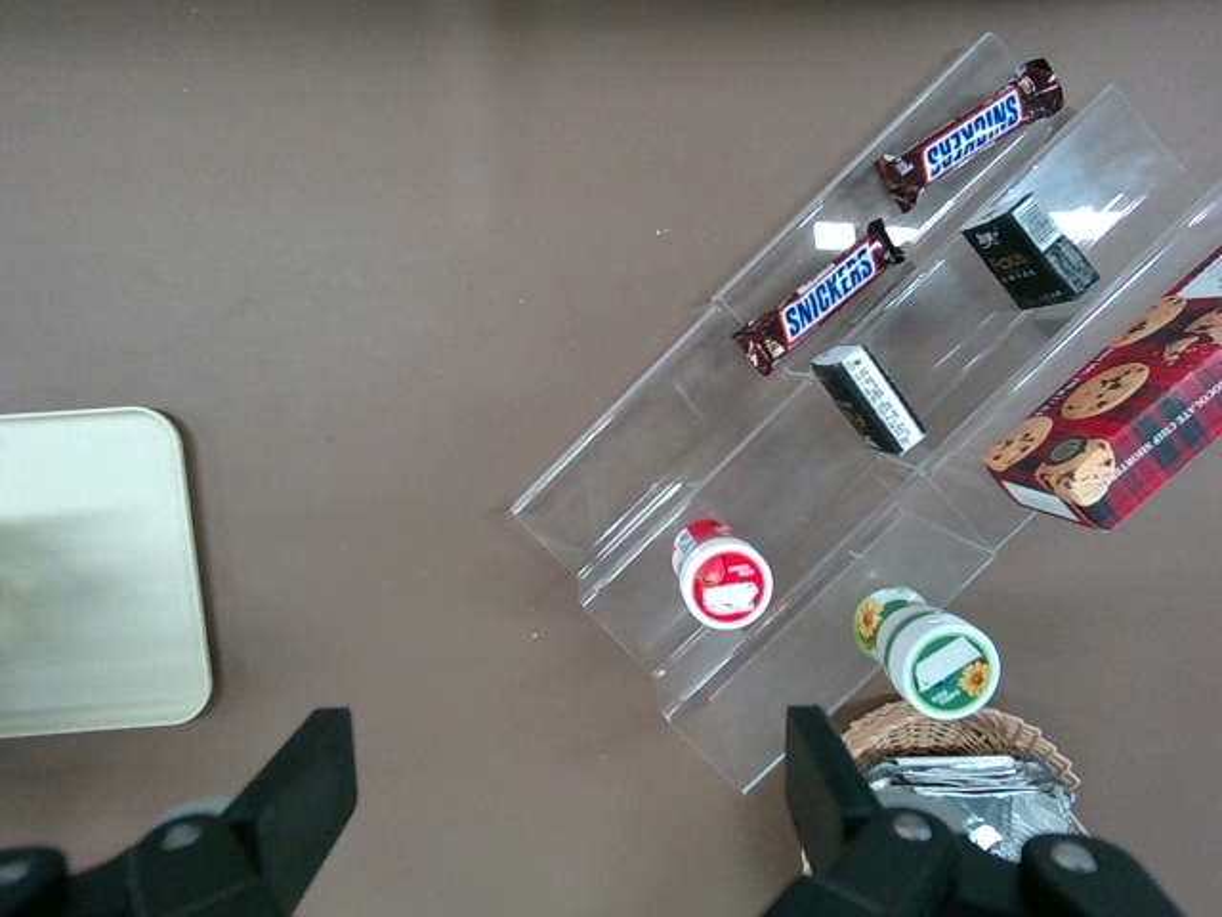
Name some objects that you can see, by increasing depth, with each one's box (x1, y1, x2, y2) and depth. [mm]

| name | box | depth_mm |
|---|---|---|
| white and green container | [853, 586, 1001, 720] | 391 |
| white cup with red lid | [672, 520, 773, 630] | 402 |
| small black box | [811, 344, 926, 455] | 451 |
| small black box | [962, 195, 1100, 309] | 466 |
| brown candy bar | [733, 220, 905, 374] | 514 |
| wicker basket | [844, 701, 1081, 791] | 610 |
| clear plastic tiered organizer | [512, 34, 1203, 791] | 612 |

